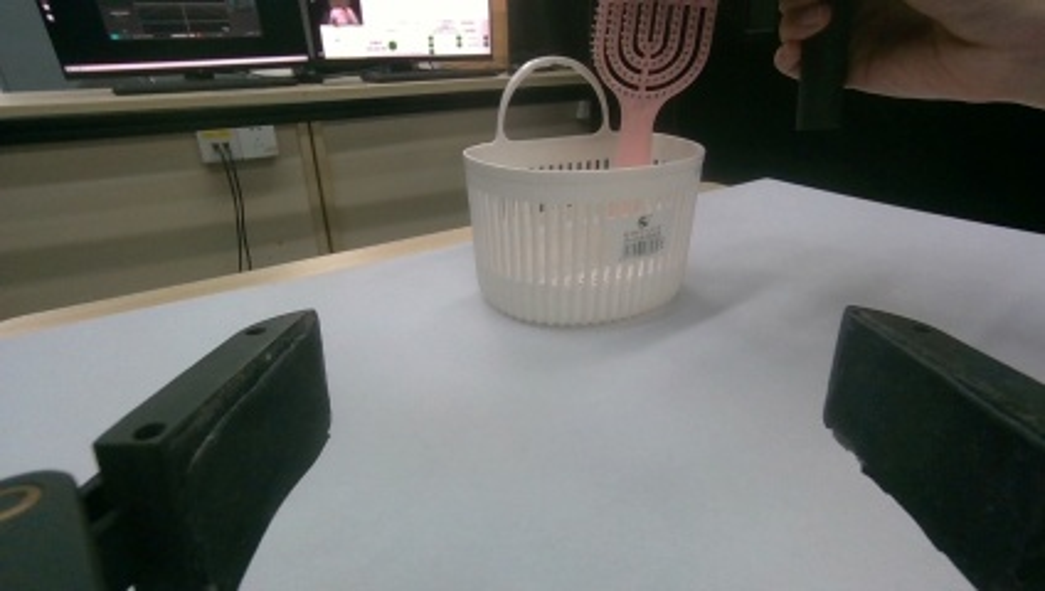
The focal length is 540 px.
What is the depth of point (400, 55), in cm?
173.0
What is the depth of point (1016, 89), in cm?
24.3
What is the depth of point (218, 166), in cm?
128.2
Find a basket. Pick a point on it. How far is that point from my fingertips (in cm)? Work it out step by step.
Where the fingertips would meet: pixel (569, 331), depth ≈ 11.4 cm
Basket: pixel (582, 225), depth ≈ 30.3 cm
Ahead = object depth − fingertip depth = 30.3 − 11.4 = 18.9 cm
Right of the fingertips ≈ 2.4 cm
Down from the fingertips ≈ -4.7 cm
Straight-line distance = √(ahead² + right² + down²) = √(18.9² + 2.4² + (-4.7)²) = 19.6 cm
